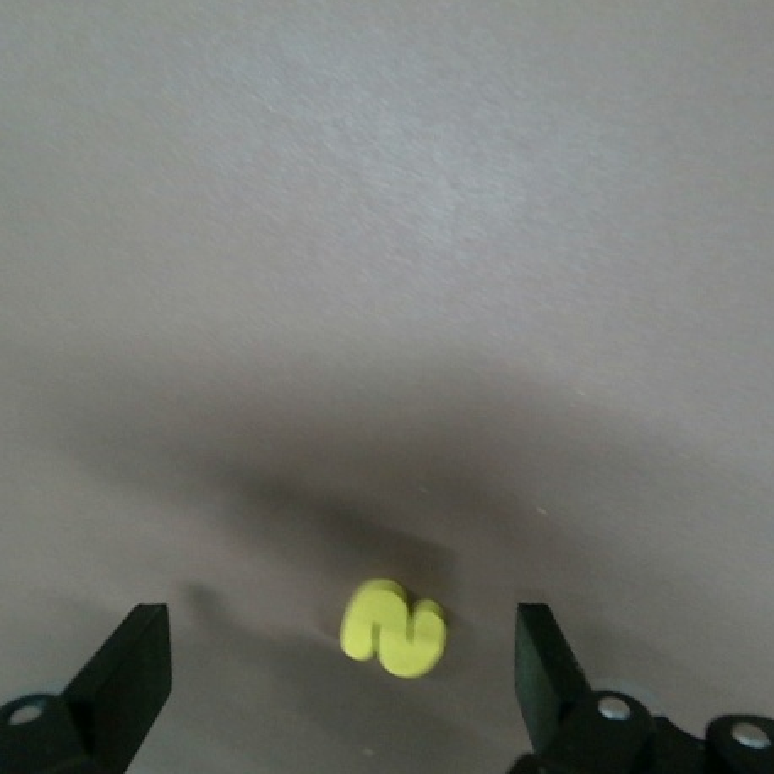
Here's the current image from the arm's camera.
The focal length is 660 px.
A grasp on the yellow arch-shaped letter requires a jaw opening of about 1.7 centimetres.
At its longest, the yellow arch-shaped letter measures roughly 2.5 centimetres.
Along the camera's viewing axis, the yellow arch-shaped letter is 16.2 centimetres out.
